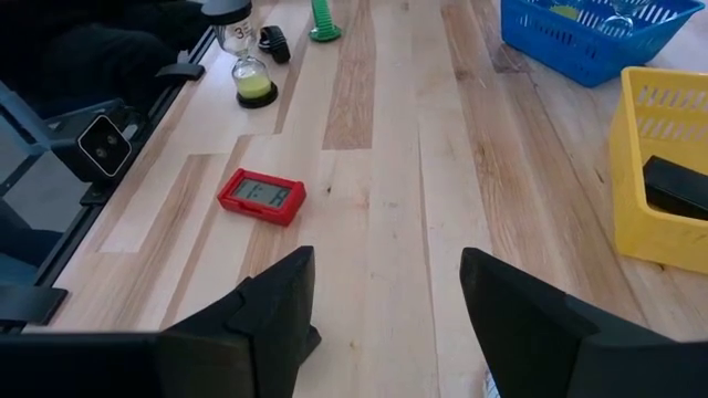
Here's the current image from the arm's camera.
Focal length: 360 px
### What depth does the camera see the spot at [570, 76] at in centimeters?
37

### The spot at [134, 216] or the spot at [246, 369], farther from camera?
spot at [134, 216]

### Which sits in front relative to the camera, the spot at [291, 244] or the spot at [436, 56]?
spot at [291, 244]

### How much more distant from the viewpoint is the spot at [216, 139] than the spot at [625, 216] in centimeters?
14

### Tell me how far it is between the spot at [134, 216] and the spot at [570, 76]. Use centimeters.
44

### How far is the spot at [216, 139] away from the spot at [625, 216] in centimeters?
34

